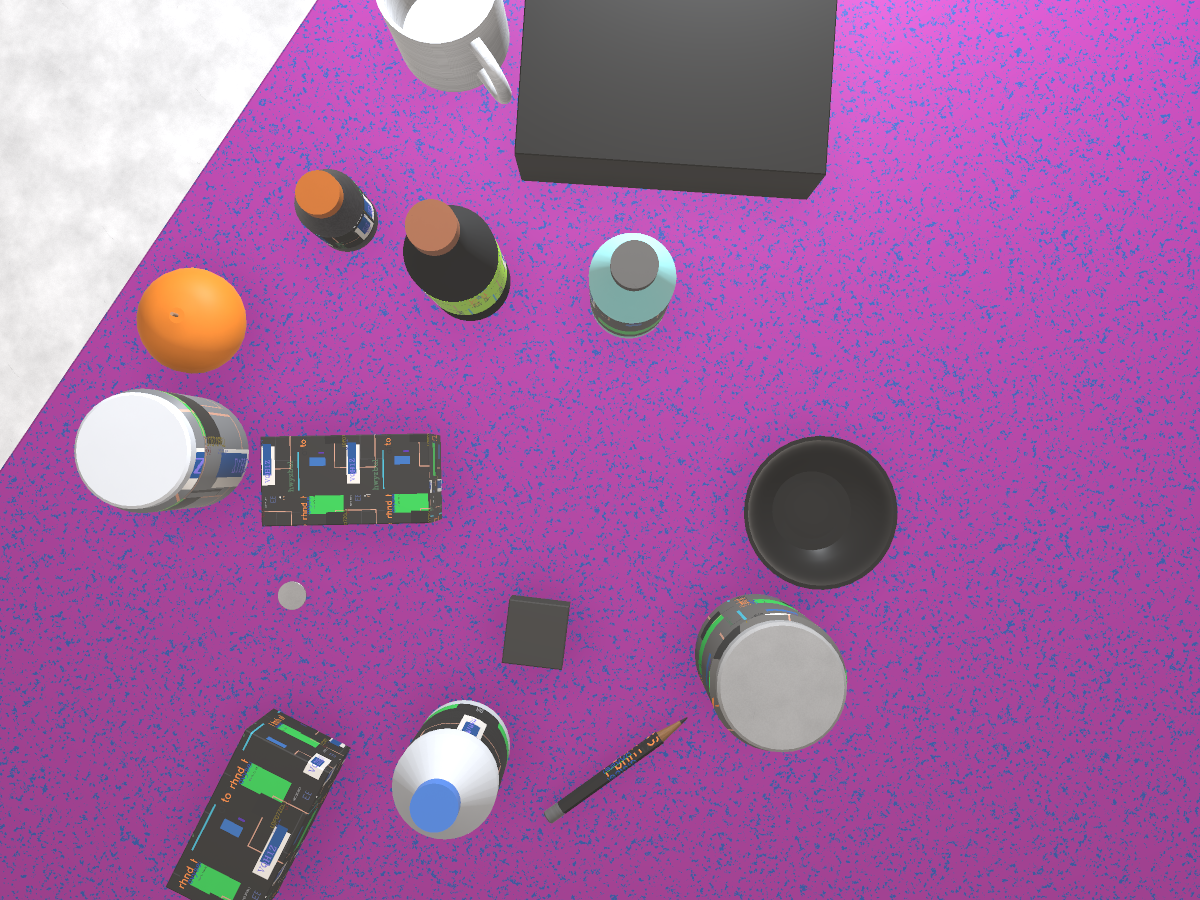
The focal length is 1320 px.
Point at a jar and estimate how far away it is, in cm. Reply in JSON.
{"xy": [770, 673], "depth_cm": 83.1}
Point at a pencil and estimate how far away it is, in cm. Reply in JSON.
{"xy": [610, 772], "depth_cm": 97.3}
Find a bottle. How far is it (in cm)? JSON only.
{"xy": [631, 284], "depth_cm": 80.9}
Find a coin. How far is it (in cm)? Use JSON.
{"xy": [292, 595], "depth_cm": 98.2}
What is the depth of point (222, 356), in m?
0.94
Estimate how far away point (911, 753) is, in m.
0.98
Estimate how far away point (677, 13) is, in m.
0.90
